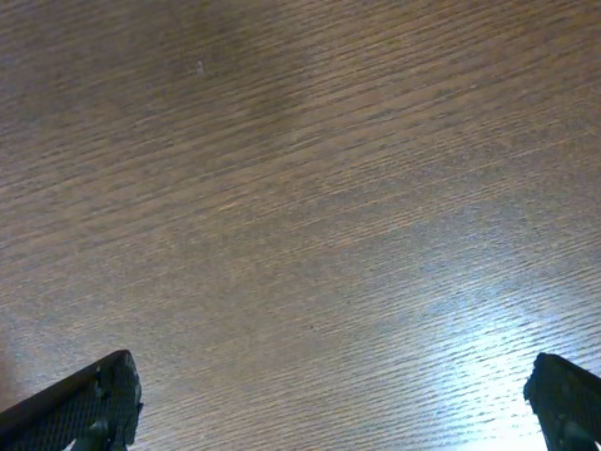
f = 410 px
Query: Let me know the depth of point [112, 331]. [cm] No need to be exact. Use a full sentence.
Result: Seen from the camera, point [112, 331] lies at a depth of 20 cm.
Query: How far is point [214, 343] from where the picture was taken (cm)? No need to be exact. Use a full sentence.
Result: From where the picture was taken, point [214, 343] is about 20 cm away.
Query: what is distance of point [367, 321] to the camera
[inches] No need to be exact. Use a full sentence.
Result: Point [367, 321] lies at roughly 8 in from the camera.
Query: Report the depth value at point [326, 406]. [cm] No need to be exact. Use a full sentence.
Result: The range from the camera to point [326, 406] is 21 cm.
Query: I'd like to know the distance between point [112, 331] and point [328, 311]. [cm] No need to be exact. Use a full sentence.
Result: The actual distance between point [112, 331] and point [328, 311] is close to 10 cm.
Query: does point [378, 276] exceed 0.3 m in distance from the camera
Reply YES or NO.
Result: NO.
